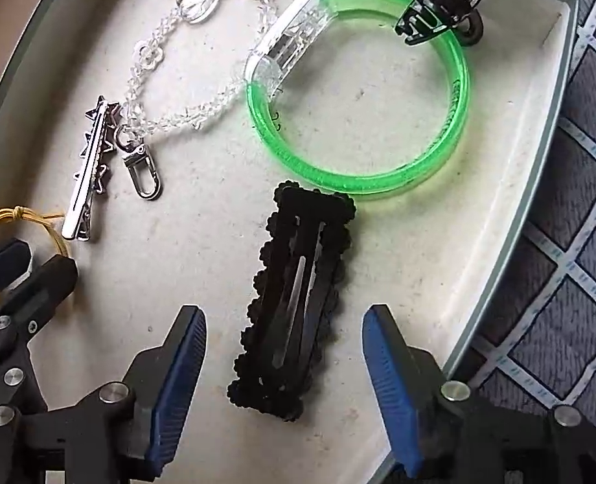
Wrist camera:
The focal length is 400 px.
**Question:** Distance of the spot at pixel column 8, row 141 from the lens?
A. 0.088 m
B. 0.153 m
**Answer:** B.

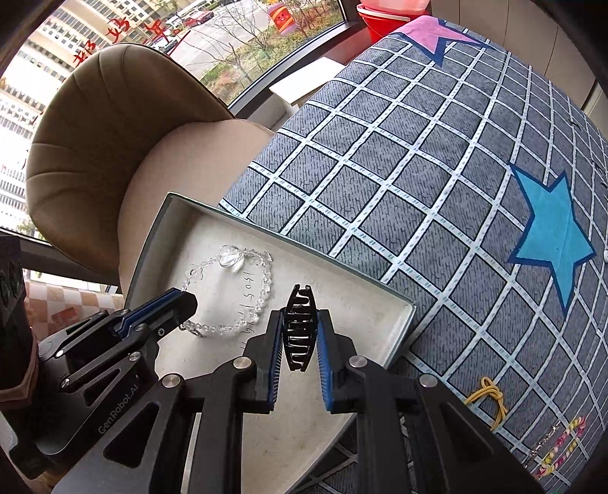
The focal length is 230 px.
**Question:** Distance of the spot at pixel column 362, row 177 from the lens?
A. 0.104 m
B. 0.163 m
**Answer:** B.

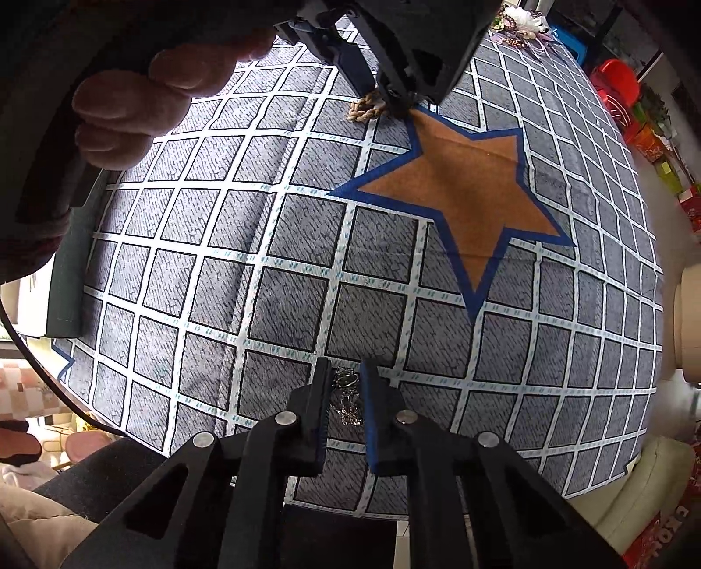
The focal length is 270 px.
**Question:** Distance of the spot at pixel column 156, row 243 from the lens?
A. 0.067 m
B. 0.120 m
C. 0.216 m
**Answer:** B.

